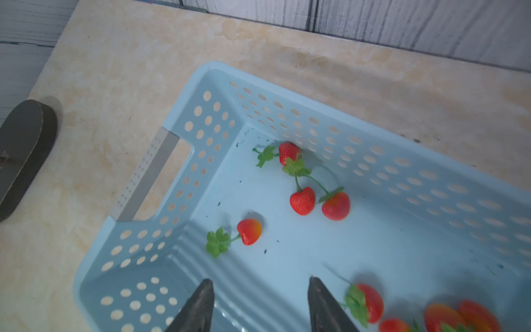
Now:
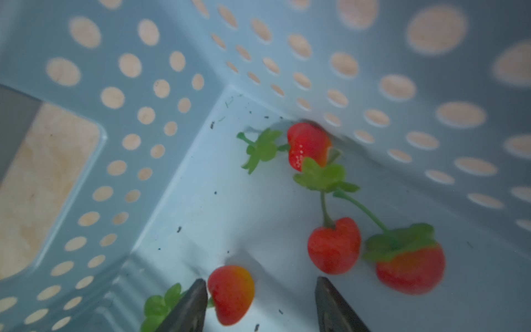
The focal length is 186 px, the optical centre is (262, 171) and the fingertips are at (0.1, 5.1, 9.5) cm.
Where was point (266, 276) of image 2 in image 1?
[267, 224]
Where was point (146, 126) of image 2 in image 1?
[208, 146]
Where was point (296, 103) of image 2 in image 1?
[282, 134]
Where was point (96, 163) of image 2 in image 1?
[188, 161]
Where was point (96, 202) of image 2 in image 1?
[183, 184]
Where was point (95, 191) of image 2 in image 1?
[184, 179]
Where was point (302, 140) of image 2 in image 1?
[286, 150]
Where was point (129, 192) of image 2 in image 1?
[196, 181]
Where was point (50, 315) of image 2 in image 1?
[152, 249]
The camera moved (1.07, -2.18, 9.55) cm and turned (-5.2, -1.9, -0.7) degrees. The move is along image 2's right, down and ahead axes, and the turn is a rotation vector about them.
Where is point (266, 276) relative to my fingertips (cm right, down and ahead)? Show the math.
In image 1: (267, 224)
Lens distortion: small
With the camera's turn undone = (267, 224) rotated by (5.2, 1.9, 0.7) degrees = (272, 206)
Parallax in y = 206 - 276 = -70 px
Pixels from centre = 206 - 171 = 35 px
Depth = (focal length · move down - pixels from centre · move ahead) / parallax = (186 · (-2.18) - 35 · 9.55) / (-70) = (-405.48 - 334.25) / (-70) = -739.73 / (-70) = 10.6 cm
Right of the camera ≈ 0.2 cm
Down from the camera ≈ 5.6 cm
From the fingertips = (right, down, depth) - fingertips = (0.2, 5.6, 10.6) - (0.1, 5.1, 9.5) = (0.1, 0.5, 1.1) cm
Would the fingertips close on that exact spot? maybe
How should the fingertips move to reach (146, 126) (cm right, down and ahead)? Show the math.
In image 1: (208, 146)
Lens distortion: small
With the camera's turn undone = (208, 146) rotated by (5.2, 1.9, 0.7) degrees = (214, 128)
Parallax in x = 214 - 146 = 68 px
Pixels from centre = 214 - 262 = -48 px
Depth = (focal length · move right - pixels from centre · move ahead) / parallax = (186 · 1.07 - (-48) · 9.55) / 68 = (199.02 - (-458.4)) / 68 = 657.42 / 68 = 9.7 cm
Right of the camera = (x - centre x) · depth / focal length = (146 - 262) · 9.7 / 186 = -6.0 cm
Down from the camera = (y - centre y) · depth / focal length = (126 - 171) · 9.7 / 186 = -2.3 cm
From the fingertips = (right, down, depth) - fingertips = (-6.0, -2.3, 9.7) - (0.1, 5.1, 9.5) = (-6.1, -7.4, 0.2) cm
Would the fingertips close on that exact spot? no
